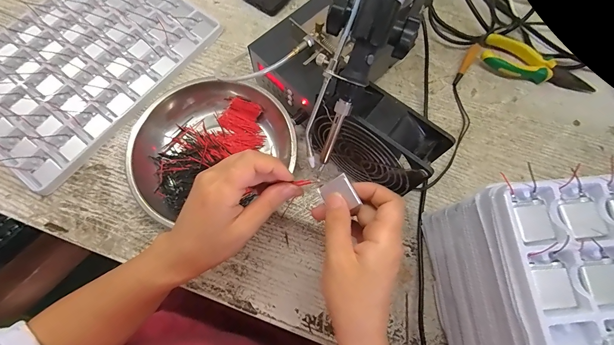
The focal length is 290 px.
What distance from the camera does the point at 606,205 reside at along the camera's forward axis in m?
0.219

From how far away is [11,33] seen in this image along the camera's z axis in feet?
1.301

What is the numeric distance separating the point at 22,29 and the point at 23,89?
0.313 feet

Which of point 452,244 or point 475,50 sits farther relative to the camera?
point 475,50

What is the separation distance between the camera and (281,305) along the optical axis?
312mm

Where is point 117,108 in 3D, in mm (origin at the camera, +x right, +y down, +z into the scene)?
(-252, -85, 384)

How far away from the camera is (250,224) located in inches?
9.36

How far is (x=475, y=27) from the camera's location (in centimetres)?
42.9

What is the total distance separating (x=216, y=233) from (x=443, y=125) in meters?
0.312

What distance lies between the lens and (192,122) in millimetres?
370

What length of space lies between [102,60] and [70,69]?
1.61 inches

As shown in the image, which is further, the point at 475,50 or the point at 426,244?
the point at 475,50

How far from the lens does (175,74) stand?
388 mm

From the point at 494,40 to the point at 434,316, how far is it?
1.209 ft

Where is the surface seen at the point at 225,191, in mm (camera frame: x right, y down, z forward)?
(-62, 15, 219)

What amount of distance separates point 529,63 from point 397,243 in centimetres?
35.3

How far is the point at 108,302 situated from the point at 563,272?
36.1 cm

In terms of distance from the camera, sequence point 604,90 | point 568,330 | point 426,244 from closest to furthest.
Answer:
point 568,330 < point 426,244 < point 604,90

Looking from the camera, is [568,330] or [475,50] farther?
[475,50]

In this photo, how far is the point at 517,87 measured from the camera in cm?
39.6

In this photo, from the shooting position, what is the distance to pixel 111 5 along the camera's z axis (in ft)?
1.352

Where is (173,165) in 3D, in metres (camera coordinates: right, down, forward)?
(-0.160, -0.008, 0.348)

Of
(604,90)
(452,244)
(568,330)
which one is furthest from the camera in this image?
(604,90)
